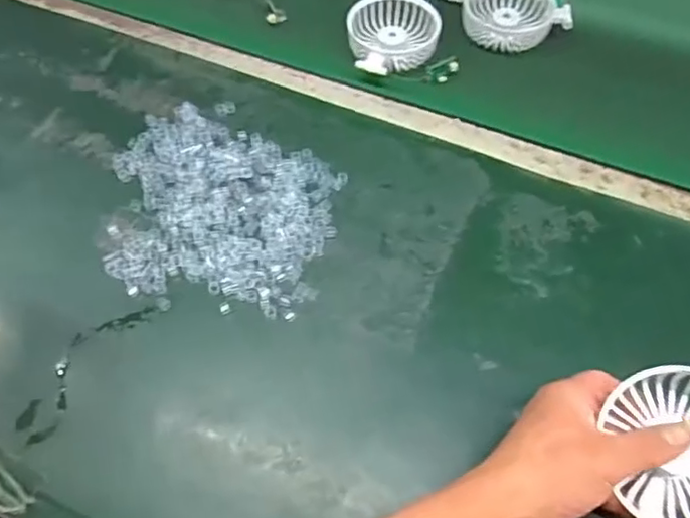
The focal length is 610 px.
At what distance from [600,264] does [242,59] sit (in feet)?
1.24

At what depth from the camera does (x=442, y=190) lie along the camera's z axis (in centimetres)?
51.1

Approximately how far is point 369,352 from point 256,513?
0.13 metres

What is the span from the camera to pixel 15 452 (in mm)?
405

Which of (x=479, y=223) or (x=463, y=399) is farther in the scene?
(x=479, y=223)

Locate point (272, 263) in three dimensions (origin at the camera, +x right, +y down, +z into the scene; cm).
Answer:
(-5.7, 0.3, 47.4)

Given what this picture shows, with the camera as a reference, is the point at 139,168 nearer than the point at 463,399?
No

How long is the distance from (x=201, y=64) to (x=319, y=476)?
0.40 meters

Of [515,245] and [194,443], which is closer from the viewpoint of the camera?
[194,443]

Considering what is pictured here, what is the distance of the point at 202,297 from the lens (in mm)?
463

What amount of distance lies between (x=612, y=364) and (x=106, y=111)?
0.48 meters

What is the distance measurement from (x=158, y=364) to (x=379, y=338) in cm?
16.3

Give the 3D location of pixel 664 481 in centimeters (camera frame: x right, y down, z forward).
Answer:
(18.7, 13.1, 36.7)

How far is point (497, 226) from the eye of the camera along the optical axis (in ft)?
1.63

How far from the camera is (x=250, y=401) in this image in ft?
1.40

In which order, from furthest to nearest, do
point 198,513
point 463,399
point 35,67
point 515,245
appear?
point 35,67
point 515,245
point 463,399
point 198,513

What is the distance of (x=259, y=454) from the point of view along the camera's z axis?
40.9cm

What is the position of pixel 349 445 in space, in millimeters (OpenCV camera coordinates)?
(3, 126, 414)

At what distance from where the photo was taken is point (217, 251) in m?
0.48

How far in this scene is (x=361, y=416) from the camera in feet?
1.39

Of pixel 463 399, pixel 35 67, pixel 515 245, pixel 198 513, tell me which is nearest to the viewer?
pixel 198 513

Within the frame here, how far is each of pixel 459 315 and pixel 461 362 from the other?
37mm

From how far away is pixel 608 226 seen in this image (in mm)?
494
